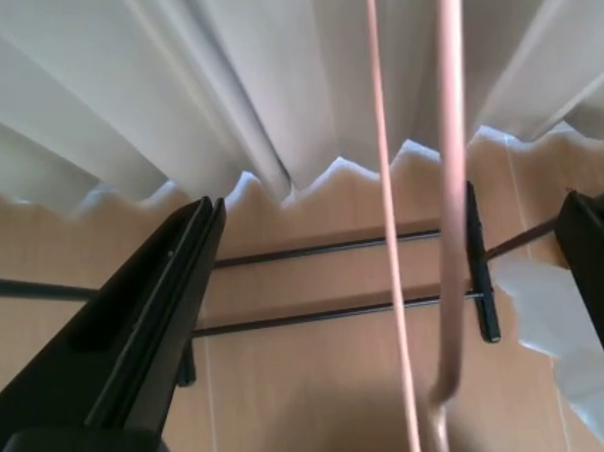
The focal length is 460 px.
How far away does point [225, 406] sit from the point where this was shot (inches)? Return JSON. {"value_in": 43.3}
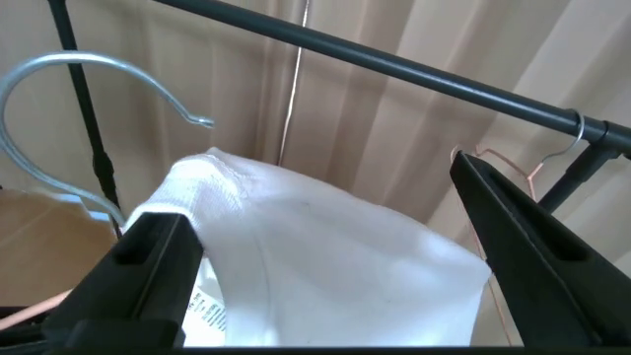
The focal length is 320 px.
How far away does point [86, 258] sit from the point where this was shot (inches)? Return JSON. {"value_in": 49.7}
